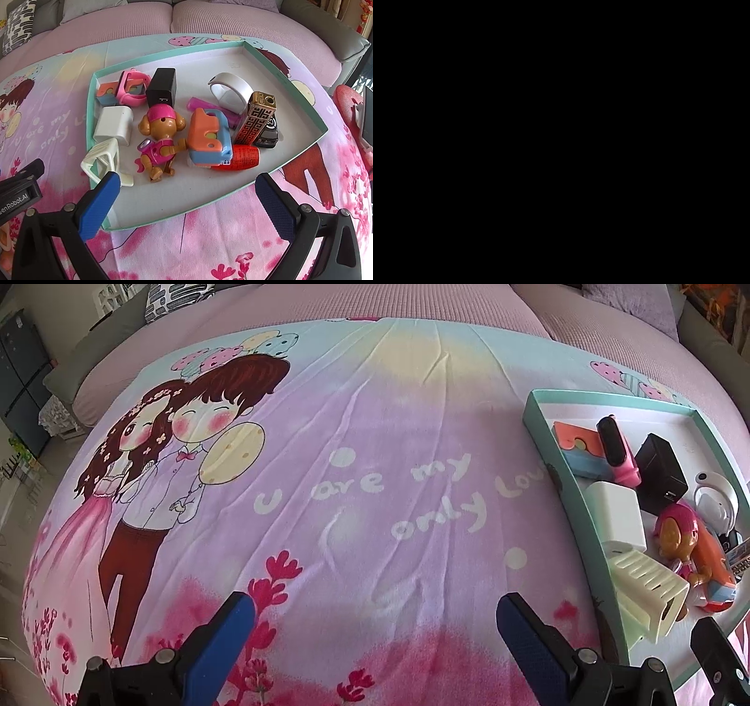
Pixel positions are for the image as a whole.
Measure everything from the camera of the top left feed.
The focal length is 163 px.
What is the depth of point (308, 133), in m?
0.19
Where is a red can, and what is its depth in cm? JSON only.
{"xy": [243, 158], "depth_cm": 15.5}
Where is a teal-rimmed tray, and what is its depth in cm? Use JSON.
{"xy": [299, 108], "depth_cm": 20.7}
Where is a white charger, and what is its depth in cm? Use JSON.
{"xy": [114, 125], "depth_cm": 16.9}
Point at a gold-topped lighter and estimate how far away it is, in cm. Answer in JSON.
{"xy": [256, 119], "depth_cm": 13.0}
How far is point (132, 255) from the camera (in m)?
0.11
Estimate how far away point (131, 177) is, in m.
0.16
